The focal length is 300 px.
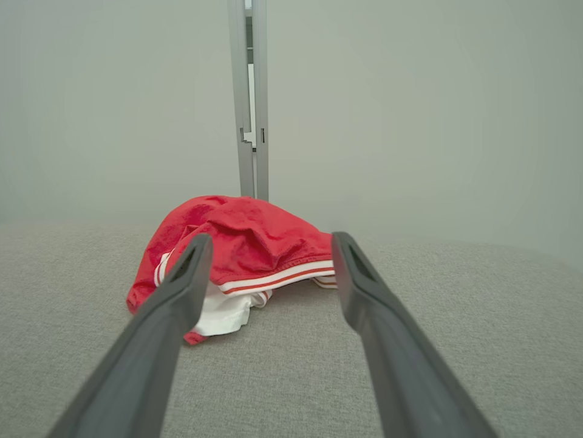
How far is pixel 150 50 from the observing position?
0.701 metres

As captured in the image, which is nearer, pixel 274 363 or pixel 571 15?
pixel 274 363

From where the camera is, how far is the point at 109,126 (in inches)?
30.90

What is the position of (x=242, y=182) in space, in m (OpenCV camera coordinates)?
(-0.134, -0.100, 0.814)

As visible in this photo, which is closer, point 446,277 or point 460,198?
point 446,277

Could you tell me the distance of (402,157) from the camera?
29.52 inches

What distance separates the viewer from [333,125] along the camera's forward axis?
2.409 ft

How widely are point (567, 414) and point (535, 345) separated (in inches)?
2.85

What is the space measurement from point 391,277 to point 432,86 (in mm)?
499

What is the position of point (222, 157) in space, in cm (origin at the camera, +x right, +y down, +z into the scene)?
(-18.4, -16.5, 79.0)

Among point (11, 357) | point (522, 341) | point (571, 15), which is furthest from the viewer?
point (571, 15)

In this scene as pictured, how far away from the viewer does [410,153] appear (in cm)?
74.4

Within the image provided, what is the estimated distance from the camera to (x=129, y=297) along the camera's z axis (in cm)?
30.4

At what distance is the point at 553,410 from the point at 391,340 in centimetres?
27.5

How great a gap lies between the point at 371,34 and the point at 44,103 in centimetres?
88.2

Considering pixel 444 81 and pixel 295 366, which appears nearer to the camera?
pixel 295 366

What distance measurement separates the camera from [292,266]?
0.319m

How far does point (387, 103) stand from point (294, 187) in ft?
0.955

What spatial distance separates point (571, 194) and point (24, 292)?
1080 mm

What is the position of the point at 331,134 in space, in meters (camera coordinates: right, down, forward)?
(0.095, -0.206, 0.742)

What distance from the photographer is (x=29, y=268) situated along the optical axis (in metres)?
0.386

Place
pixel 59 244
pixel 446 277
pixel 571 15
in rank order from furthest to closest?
pixel 571 15 → pixel 59 244 → pixel 446 277

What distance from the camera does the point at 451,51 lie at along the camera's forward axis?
655 millimetres
